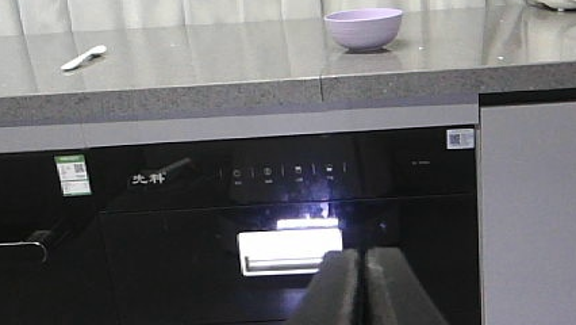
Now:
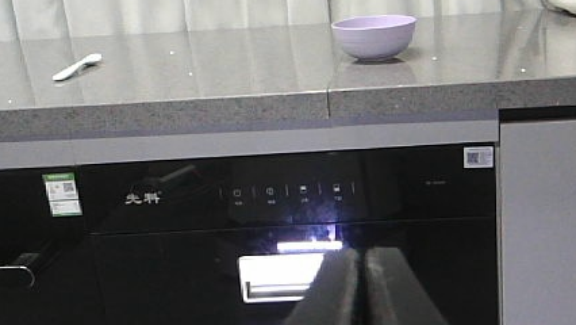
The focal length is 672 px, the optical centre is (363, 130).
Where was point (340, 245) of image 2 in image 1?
[333, 224]
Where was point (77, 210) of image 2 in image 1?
[87, 190]
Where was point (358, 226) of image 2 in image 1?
[349, 204]
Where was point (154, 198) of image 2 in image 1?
[159, 178]
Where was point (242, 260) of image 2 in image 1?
[241, 236]
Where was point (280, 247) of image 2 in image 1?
[277, 224]
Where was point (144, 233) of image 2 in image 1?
[149, 211]
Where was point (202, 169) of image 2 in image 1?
[204, 151]
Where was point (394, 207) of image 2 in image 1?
[382, 186]
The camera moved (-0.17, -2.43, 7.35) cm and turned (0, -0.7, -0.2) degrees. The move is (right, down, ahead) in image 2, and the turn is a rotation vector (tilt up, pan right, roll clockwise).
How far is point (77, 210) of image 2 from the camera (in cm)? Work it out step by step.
Same point in image 1: (87, 190)
Lens distortion: small
With the camera's turn undone = (87, 190) rotated by (0, 0.7, 0.2) degrees = (96, 189)
Disparity in y = 189 - 210 = -21 px
Pixels from centre = 189 - 130 = 59 px
Depth = (focal length × move down - pixels from centre × move ahead) / disparity = (672 × (-2.43) - 59 × 7.35) / (-21) = (-1632.96 - 433.65) / (-21) = -2066.61 / (-21) = 98.4 cm
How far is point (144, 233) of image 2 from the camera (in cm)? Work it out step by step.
Same point in image 1: (149, 211)
Lens distortion: small
With the camera's turn undone = (149, 211) rotated by (0, 0.7, 0.2) degrees = (158, 210)
Disparity in y = 210 - 233 = -23 px
Pixels from centre = 210 - 130 = 80 px
Depth = (focal length × move down - pixels from centre × move ahead) / disparity = (672 × (-2.43) - 80 × 7.35) / (-23) = (-1632.96 - 588) / (-23) = -2220.96 / (-23) = 96.6 cm
